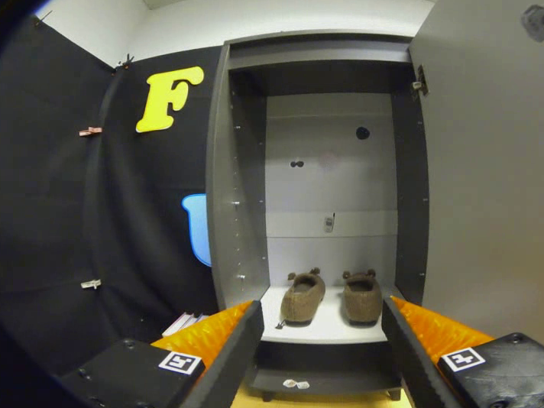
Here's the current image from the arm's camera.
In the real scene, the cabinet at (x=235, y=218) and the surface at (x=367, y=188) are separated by 13.5 inches, point to point.
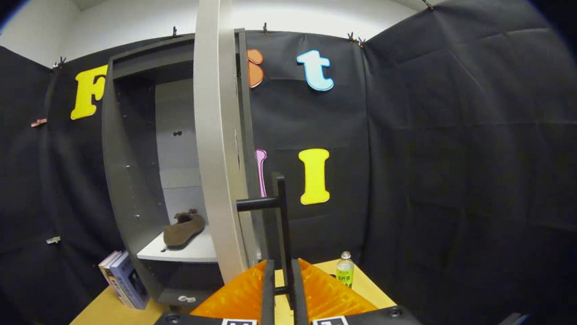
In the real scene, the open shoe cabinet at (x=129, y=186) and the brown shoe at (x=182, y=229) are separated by 8.0 inches, point to point.
